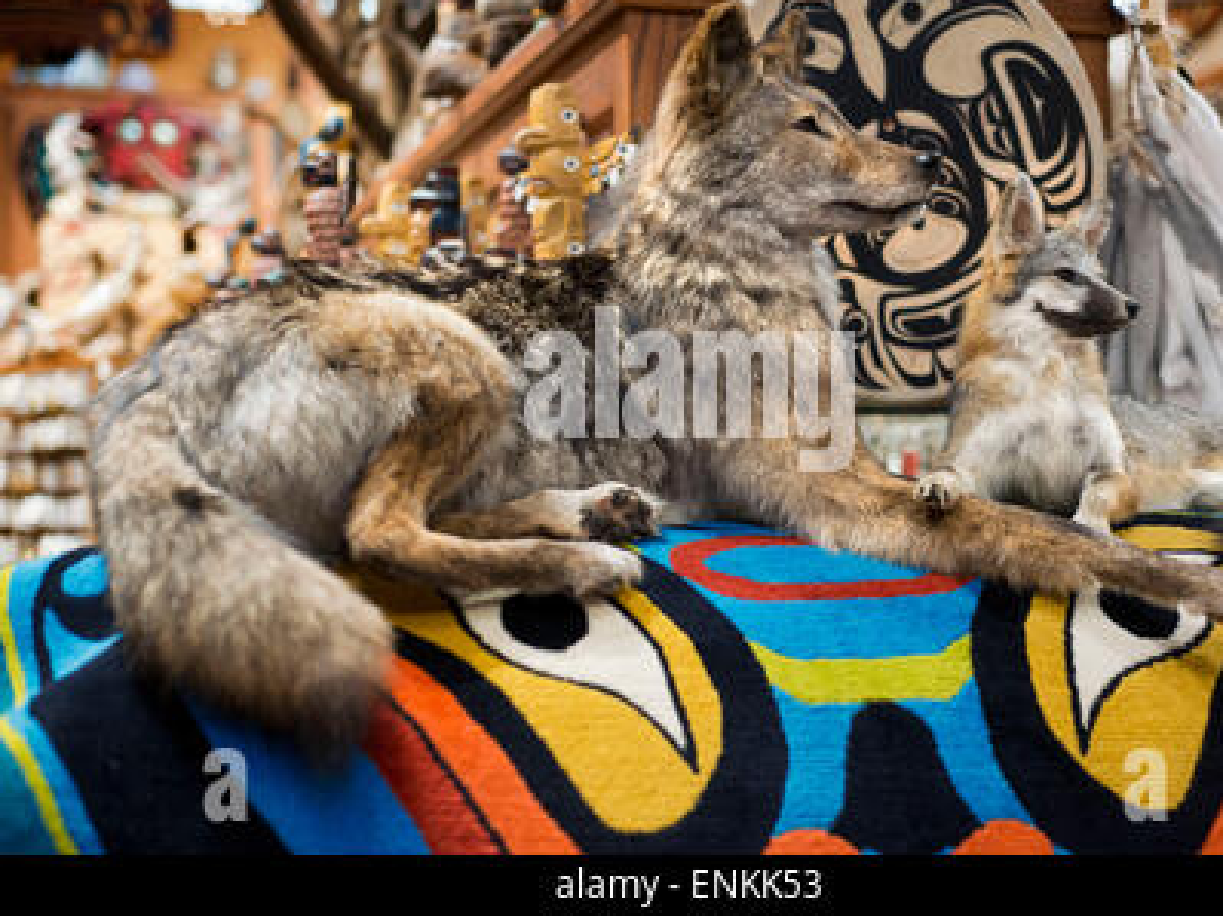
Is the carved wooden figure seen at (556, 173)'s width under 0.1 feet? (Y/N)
N
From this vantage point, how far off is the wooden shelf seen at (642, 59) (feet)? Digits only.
7.2
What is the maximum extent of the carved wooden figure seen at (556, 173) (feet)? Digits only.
0.7
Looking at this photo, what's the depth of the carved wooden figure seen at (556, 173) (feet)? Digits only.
7.2
